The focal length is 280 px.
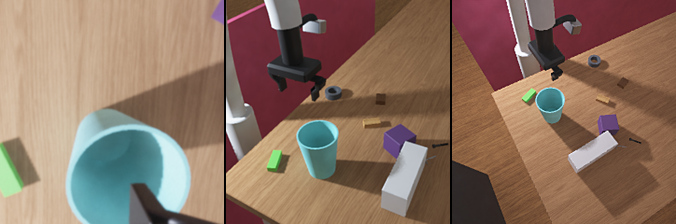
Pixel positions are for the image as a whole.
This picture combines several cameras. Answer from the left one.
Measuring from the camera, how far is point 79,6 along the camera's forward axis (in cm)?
27.1

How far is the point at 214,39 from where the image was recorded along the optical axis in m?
0.302

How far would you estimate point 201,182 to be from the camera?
338 millimetres

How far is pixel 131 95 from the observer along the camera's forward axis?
30.0 cm

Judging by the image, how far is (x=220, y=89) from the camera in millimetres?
316

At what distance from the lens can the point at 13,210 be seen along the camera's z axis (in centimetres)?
30.6

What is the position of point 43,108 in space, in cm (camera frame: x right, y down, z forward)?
(-7.4, -0.3, 28.7)

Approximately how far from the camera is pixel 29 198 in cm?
30.6

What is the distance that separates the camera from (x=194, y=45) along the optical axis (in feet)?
0.984

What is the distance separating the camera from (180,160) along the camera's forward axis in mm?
204
